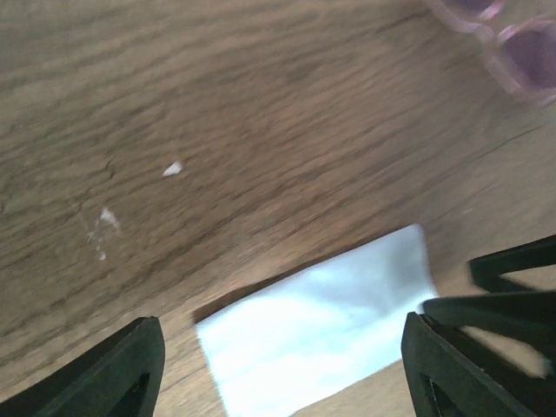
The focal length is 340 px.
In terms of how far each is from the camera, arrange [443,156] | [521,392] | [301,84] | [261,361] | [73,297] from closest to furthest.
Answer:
[521,392] → [73,297] → [261,361] → [301,84] → [443,156]

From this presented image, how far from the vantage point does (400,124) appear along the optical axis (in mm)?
213

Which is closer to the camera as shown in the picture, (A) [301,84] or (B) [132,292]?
(B) [132,292]

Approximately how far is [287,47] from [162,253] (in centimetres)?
13.2

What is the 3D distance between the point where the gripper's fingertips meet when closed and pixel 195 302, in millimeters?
82

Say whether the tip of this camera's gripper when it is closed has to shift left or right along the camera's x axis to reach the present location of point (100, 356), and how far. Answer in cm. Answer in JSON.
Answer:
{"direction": "left", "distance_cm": 3.7}

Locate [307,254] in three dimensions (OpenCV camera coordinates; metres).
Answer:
(0.014, 0.023, 0.185)

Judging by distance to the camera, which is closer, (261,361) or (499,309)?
(499,309)

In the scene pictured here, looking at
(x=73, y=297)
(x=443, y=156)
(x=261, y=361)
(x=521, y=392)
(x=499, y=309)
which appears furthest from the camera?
(x=443, y=156)

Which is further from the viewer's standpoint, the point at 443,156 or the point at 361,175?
the point at 443,156

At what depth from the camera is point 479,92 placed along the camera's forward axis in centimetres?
23.7

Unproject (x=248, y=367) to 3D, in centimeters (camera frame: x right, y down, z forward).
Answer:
(-1.7, 7.7, 16.9)

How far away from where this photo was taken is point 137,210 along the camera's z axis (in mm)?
160

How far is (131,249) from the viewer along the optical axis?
0.518ft

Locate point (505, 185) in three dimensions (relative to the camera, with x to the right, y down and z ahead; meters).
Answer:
(0.157, -0.018, 0.236)

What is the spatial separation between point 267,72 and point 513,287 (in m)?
0.17

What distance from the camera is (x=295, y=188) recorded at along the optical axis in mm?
186

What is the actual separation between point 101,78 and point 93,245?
79mm

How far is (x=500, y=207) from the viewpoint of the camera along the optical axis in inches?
9.17

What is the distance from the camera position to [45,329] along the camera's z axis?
0.14 meters

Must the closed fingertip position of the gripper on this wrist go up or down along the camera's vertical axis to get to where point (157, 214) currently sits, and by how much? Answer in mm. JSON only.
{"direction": "up", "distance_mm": 33}

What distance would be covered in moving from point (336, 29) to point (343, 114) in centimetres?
5.3

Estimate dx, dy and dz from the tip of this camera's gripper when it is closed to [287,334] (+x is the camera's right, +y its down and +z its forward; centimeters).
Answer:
(0.2, 2.9, 8.1)

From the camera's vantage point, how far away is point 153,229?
162mm

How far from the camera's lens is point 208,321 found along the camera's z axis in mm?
165

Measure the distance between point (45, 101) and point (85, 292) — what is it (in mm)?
88

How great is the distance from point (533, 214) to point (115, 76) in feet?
0.93
